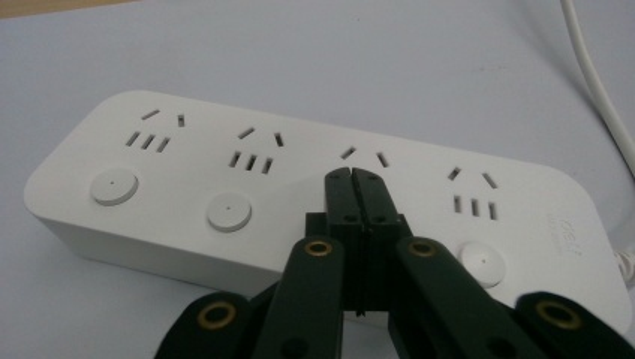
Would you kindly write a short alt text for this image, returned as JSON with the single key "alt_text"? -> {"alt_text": "A black robotic gripper reaching over a white power strip with several sockets and round buttons."}
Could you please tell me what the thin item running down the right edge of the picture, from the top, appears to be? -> It appears to be a white cable.
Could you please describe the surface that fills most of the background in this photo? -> It is a plain, smooth, pale grey or whitish surface.
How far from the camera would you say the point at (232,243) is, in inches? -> 4.1 inches
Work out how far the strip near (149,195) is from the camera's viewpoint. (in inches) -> 4.4 inches
